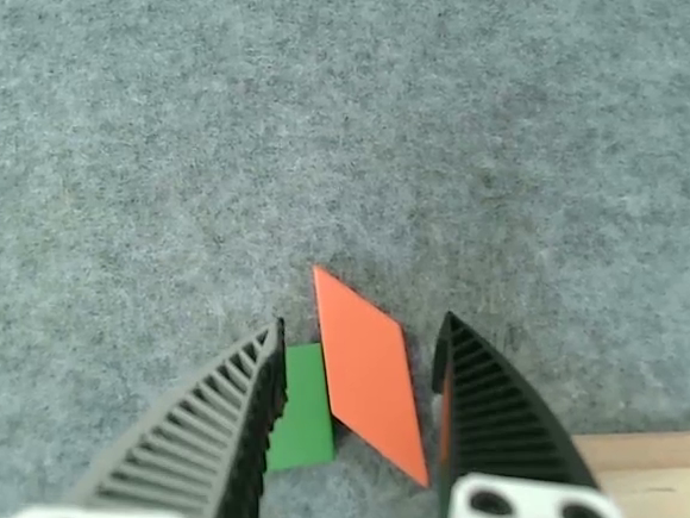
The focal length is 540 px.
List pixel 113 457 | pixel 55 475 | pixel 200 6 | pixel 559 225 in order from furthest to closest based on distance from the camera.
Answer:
pixel 200 6, pixel 559 225, pixel 55 475, pixel 113 457

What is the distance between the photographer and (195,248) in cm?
18.6

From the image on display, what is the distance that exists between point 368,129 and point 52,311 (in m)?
0.126

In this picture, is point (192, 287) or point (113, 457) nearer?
point (113, 457)

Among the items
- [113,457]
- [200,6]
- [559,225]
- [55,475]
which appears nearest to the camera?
[113,457]

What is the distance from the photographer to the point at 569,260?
0.188 meters

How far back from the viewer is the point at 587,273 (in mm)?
186

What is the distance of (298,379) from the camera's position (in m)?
0.163

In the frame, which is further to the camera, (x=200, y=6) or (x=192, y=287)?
(x=200, y=6)

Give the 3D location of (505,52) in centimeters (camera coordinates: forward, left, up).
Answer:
(21.1, -6.2, 8.0)

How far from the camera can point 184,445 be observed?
0.087 meters

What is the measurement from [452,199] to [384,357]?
65 millimetres

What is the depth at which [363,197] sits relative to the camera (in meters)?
0.193

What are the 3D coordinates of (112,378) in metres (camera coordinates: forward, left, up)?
(0.172, 0.074, -0.038)

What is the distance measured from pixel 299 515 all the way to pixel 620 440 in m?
0.100

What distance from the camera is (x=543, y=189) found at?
7.67 inches

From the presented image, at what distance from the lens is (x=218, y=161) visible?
19.5 centimetres

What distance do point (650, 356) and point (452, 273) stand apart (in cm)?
7.0

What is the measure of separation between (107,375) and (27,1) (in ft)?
0.502

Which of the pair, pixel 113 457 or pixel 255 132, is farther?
pixel 255 132

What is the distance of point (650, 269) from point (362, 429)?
4.50 inches

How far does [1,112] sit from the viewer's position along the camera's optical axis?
7.85 inches

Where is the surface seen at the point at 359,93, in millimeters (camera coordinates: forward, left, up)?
(205, -6, 63)
